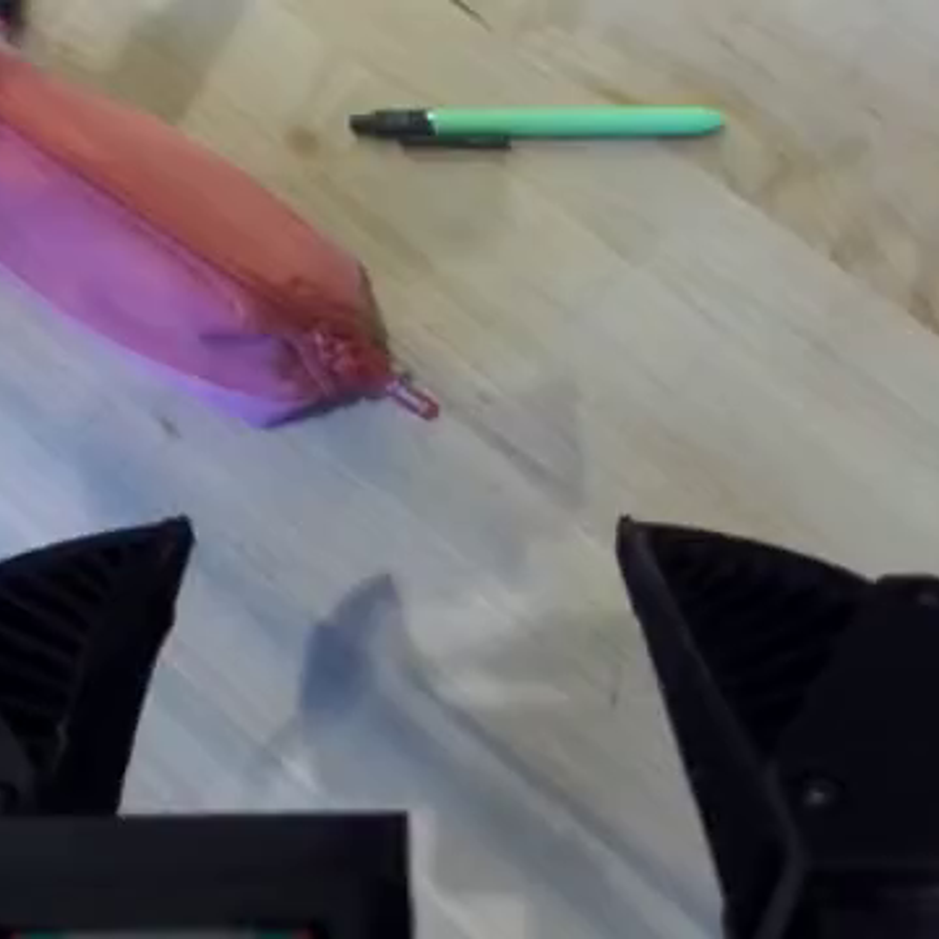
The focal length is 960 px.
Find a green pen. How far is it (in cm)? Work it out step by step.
Location: (413, 126)
Edges: (356, 130), (721, 123)
Size in pixels = √((721 - 356)² + (130 - 123)²) = 365 px
Real size ≈ 14.4 cm
Distance from the camera = focal length × real size / size in pixels = 960 × 14.4 / 365 = 37.9 cm
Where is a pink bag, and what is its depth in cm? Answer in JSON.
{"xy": [157, 246], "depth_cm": 31.0}
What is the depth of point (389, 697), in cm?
36.8
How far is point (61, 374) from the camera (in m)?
0.397
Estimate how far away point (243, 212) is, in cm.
33.0
